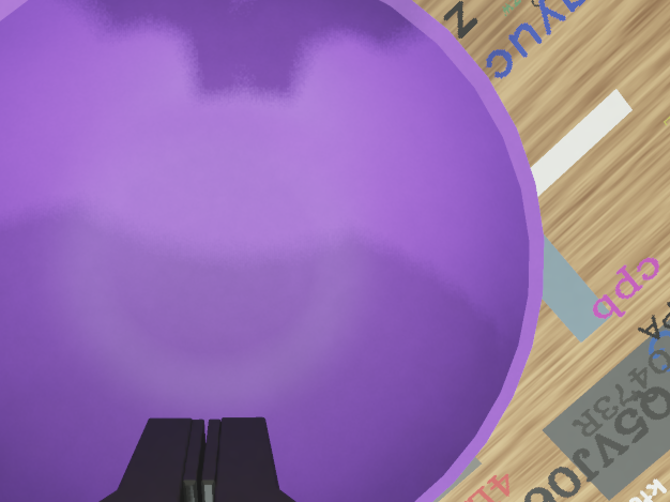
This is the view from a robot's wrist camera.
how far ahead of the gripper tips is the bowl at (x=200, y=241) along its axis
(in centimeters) 4.9 centimeters.
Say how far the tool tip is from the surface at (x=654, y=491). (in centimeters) 14.9 centimeters.
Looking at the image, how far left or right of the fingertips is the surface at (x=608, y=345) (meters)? 0.106 meters right.
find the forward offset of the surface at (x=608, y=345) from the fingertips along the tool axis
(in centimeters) 5.8 centimeters.
